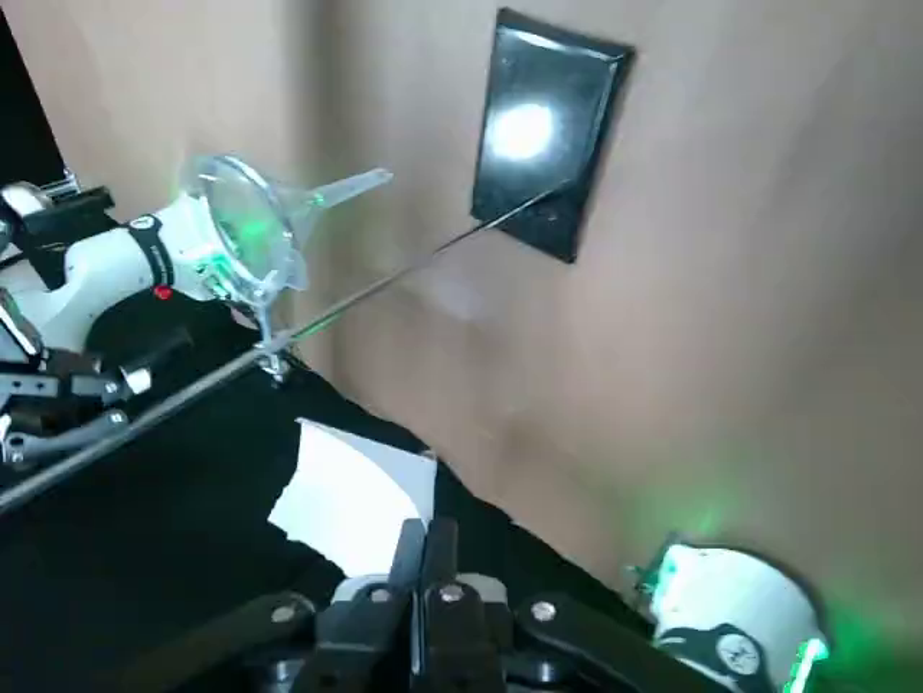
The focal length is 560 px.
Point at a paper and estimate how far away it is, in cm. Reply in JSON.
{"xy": [354, 490], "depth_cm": 17.4}
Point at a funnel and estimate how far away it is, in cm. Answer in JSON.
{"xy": [245, 231], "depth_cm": 32.7}
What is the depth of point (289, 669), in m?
0.095
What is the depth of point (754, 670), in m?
0.538
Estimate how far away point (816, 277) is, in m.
0.444
